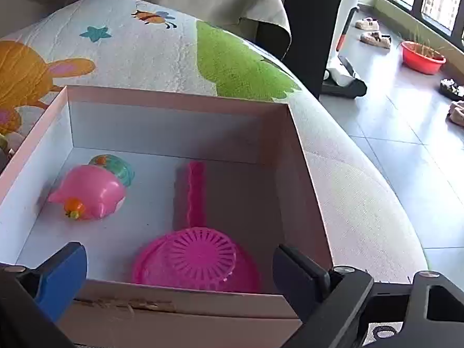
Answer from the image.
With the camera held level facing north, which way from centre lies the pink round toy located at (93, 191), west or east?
west
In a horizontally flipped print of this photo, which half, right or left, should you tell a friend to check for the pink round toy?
right
